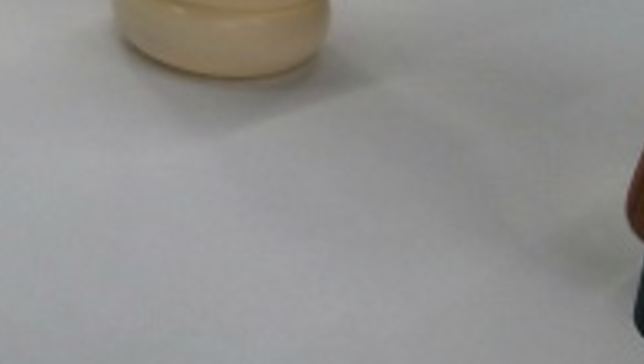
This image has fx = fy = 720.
Operator: the depth at the point at (305, 108) in cm? Round it. Return JSON.
Robot: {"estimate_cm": 31}
Operator: Along the viewing direction, how far away is the point at (635, 285) in cm? Round it. Return JSON.
Robot: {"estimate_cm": 25}
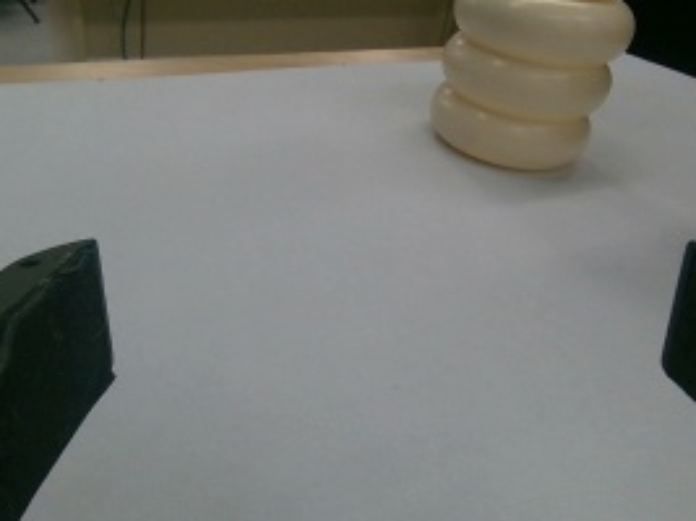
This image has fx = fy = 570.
Operator: the depth at the point at (155, 230) in cm? Round it. Return JSON.
Robot: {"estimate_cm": 24}
Operator: Along the viewing direction, how far away is the point at (6, 35) in cm? Round it. Return JSON.
Robot: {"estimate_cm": 249}
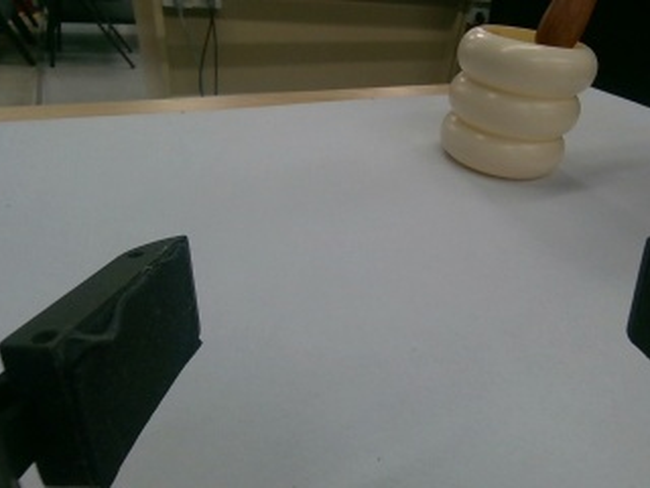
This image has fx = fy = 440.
Operator: the depth at the point at (588, 224) in cm? Round it. Return JSON.
Robot: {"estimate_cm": 28}
Operator: Along the viewing direction, how far away is the point at (527, 452) in cm? Round it. Return JSON.
Robot: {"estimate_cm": 15}
